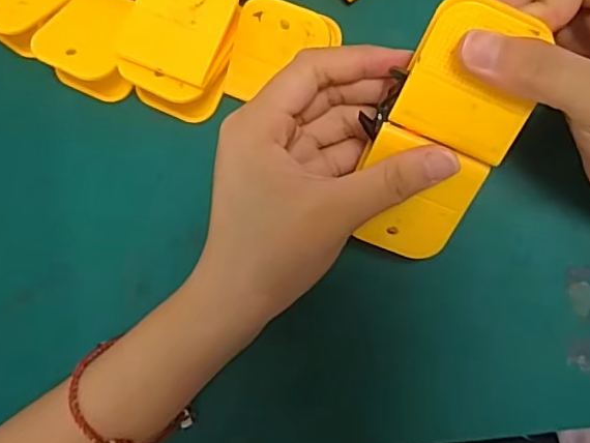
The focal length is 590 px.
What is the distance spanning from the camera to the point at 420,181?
22.5cm

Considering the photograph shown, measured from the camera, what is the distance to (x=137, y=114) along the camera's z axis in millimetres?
314

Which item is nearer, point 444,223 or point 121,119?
point 444,223

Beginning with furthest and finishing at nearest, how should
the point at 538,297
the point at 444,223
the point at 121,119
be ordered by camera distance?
the point at 121,119 → the point at 538,297 → the point at 444,223

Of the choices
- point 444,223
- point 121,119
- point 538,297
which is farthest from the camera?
point 121,119

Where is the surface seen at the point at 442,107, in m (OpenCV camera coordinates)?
(0.056, -0.044, 0.214)

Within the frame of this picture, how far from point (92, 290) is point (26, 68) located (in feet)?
0.416

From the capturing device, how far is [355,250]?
296mm

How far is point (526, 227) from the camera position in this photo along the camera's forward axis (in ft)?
0.901

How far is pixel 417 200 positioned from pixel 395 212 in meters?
0.011

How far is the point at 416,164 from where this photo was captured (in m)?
0.222

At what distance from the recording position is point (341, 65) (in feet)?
0.759

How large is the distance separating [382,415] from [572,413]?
0.086 m

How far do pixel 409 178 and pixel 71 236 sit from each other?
186mm

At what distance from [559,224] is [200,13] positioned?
19.8 centimetres

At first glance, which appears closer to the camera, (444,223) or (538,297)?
(444,223)

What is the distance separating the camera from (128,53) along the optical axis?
0.282 meters

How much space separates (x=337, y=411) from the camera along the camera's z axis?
0.296m

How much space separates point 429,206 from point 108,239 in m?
0.167

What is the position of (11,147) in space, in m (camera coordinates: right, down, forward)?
(-0.153, -0.043, 0.331)

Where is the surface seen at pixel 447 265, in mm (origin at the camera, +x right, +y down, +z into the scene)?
(75, 20, 284)

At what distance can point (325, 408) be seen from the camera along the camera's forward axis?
298 millimetres
